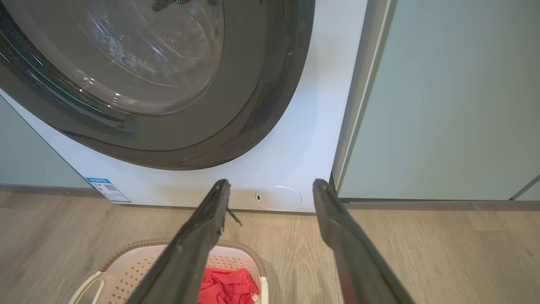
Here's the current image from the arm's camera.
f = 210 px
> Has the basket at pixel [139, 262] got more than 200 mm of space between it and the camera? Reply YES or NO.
YES
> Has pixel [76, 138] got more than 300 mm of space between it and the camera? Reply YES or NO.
YES
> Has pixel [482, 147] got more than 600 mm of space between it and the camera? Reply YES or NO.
NO
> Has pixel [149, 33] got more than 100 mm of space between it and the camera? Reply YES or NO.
YES
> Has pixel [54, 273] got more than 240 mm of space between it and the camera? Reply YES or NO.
YES
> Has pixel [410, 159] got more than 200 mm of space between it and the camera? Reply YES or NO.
YES
